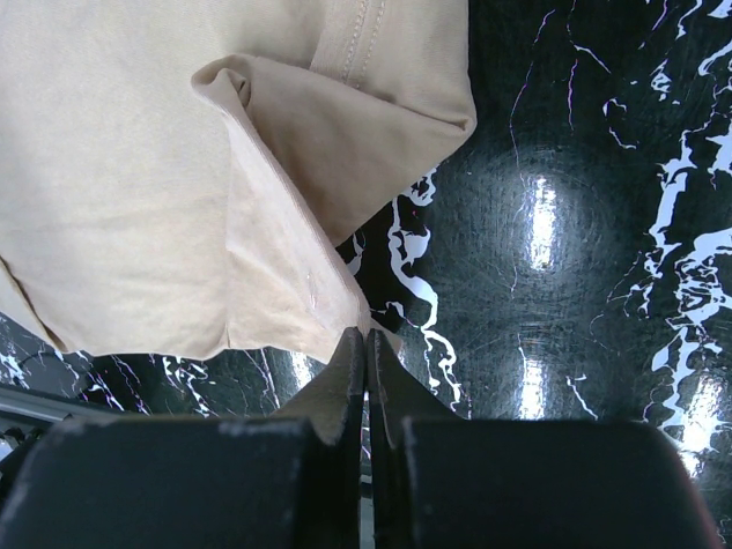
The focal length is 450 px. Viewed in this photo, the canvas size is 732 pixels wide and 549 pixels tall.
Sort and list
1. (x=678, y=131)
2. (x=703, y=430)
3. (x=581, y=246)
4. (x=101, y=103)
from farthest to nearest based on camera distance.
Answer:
(x=101, y=103)
(x=703, y=430)
(x=581, y=246)
(x=678, y=131)

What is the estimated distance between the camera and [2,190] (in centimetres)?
33.5

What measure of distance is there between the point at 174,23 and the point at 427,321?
0.671ft

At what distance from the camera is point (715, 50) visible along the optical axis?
160 millimetres

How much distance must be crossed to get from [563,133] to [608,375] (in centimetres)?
13.5

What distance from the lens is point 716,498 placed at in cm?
26.1

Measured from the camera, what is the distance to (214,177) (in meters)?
0.263

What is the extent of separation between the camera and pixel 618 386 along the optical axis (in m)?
0.244

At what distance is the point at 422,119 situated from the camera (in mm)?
190

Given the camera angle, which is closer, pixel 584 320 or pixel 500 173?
pixel 500 173

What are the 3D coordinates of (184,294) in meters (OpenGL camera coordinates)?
(-0.130, -0.014, -0.324)

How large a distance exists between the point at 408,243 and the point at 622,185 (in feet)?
0.339

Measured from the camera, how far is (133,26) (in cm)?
23.2

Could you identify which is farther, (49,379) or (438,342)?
(49,379)

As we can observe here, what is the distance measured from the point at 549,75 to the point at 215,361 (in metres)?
0.300

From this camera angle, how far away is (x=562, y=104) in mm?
185

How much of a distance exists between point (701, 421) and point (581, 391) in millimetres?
61

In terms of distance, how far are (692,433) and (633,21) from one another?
0.702 ft

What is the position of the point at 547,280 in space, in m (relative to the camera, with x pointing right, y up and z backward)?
(0.092, -0.003, -0.227)

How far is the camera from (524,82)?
18.6cm

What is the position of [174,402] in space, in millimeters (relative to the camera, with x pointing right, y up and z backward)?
(-175, -117, -410)

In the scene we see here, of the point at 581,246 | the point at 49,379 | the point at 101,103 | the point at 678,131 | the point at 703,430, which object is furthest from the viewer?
the point at 49,379

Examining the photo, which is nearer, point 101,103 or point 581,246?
point 581,246
